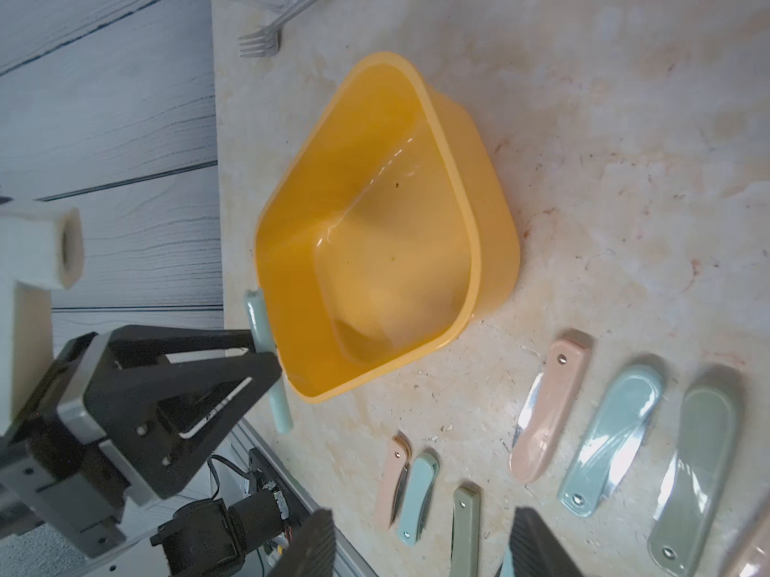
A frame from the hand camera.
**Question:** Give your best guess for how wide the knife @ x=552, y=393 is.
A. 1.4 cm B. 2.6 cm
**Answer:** B. 2.6 cm

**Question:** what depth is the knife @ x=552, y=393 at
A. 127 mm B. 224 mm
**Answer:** B. 224 mm

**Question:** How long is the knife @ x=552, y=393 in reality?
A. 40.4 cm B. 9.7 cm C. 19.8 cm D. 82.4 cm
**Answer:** B. 9.7 cm

